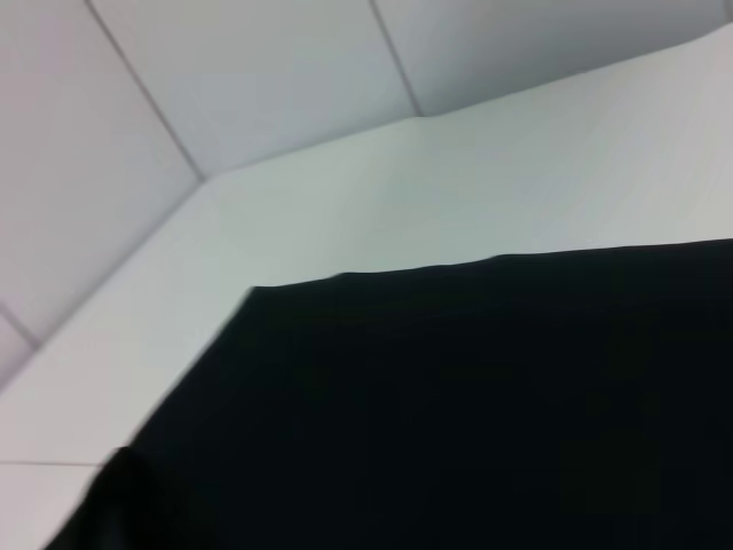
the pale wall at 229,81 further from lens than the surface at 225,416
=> Yes
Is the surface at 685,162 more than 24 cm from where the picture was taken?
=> Yes
